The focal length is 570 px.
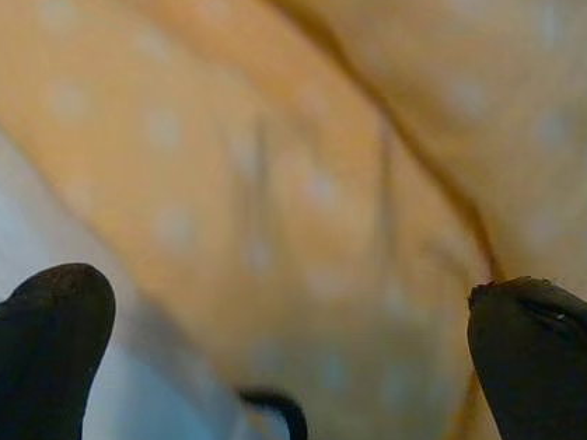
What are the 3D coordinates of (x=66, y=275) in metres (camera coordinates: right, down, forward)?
(-0.038, 0.009, 0.091)

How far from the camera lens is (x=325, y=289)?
0.596 feet

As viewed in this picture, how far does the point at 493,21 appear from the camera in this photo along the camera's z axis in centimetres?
15.8

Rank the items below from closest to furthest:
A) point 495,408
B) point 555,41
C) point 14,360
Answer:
point 14,360 → point 495,408 → point 555,41

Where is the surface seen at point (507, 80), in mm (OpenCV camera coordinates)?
(58, -38, 164)

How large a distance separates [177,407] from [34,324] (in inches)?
4.36

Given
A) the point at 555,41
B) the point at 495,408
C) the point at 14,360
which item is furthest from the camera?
the point at 555,41

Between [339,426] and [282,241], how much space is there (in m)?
0.069

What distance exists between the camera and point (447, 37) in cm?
15.8

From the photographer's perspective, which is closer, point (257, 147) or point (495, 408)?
point (495, 408)

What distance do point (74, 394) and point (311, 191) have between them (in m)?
0.113

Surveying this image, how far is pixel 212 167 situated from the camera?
17.4 cm

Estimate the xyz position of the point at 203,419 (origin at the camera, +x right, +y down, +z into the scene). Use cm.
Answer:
(-2.9, 6.4, 17.7)

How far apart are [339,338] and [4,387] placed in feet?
0.441

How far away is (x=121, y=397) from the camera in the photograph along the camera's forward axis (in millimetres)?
166

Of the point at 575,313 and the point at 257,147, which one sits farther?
the point at 257,147

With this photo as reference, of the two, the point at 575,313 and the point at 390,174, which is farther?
the point at 390,174

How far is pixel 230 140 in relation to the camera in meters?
0.176

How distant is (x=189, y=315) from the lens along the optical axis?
0.172 metres

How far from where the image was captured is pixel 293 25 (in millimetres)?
174

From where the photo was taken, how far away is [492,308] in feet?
0.321

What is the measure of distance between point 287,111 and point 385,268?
0.195ft
